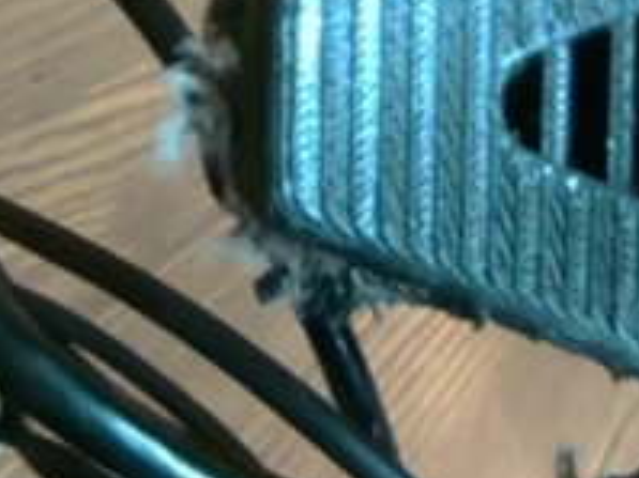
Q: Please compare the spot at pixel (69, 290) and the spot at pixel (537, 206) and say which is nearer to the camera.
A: Pretty sure it's the spot at pixel (537, 206).
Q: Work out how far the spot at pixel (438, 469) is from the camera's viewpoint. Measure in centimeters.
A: Approximately 59 centimetres.
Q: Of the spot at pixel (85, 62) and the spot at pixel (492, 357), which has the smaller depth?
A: Should be the spot at pixel (85, 62).
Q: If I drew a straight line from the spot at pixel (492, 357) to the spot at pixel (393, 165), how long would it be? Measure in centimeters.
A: roughly 60 centimetres
